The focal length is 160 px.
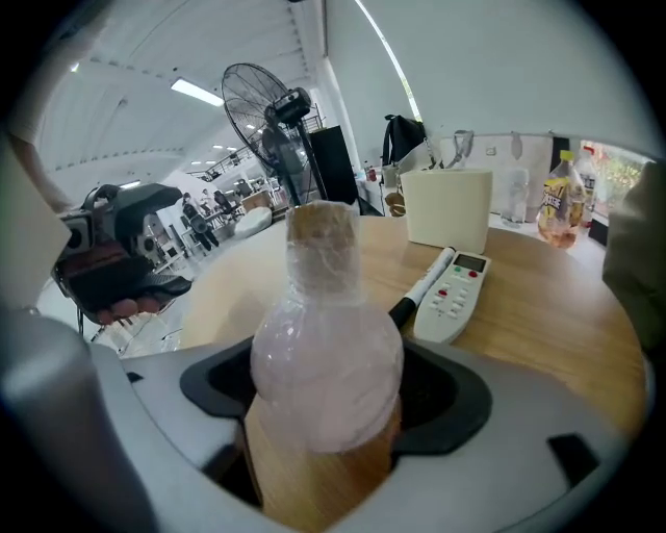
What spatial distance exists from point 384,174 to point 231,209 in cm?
503.3

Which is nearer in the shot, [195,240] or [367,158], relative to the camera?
[367,158]

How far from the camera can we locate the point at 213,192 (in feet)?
12.688

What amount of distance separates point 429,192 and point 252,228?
3.673 meters

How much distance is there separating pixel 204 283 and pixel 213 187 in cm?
521.3

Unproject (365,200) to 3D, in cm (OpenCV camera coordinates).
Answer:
(48.9, -91.5, 219.8)

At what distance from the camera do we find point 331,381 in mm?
65

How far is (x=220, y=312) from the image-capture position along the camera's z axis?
0.799 ft

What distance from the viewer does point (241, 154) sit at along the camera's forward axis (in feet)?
11.430

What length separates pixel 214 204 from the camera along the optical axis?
400.4 centimetres

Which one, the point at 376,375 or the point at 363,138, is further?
the point at 363,138

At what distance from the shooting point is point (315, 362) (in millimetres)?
68

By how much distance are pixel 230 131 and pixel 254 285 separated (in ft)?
17.319

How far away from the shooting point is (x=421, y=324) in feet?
0.342

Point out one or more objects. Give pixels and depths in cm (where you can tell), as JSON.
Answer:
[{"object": "marker", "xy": [420, 287], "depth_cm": 13.8}, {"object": "yellow bottle", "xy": [562, 209]}, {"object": "container", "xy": [323, 344], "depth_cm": 7.1}, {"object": "tray", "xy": [447, 209], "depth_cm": 16.5}]

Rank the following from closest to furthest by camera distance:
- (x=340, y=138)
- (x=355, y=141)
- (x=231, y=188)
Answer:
(x=340, y=138) < (x=355, y=141) < (x=231, y=188)

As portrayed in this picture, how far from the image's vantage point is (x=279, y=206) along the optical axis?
13.036ft

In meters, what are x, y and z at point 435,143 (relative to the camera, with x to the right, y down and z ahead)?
(0.465, -0.540, 0.532)
